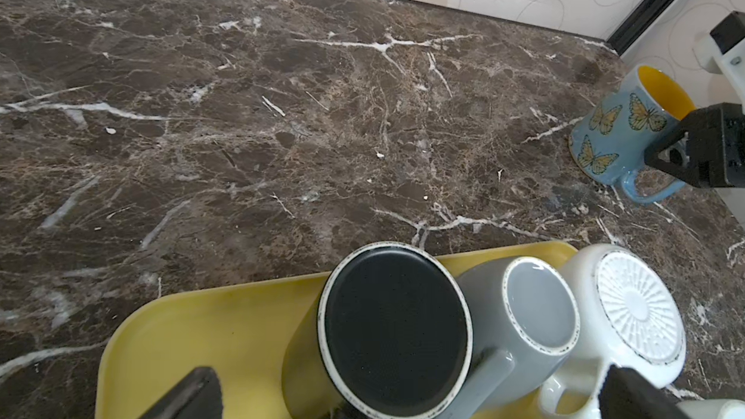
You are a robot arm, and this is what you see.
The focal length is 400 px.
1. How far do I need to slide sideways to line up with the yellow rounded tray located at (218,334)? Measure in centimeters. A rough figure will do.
left by 12 centimeters
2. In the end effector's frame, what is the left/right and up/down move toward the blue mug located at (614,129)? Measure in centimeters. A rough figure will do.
right by 23 centimeters and down by 8 centimeters
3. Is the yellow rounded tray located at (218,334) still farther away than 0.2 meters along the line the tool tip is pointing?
no
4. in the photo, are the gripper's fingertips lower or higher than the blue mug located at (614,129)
lower
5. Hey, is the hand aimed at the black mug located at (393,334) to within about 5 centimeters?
no
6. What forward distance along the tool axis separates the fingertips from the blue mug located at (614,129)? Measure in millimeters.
349 millimeters
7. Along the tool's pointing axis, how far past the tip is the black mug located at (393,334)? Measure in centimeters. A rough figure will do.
7 centimeters
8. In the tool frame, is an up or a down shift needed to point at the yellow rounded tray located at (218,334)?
down
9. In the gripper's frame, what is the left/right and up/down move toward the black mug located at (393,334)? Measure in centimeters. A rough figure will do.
left by 1 centimeter, down by 6 centimeters
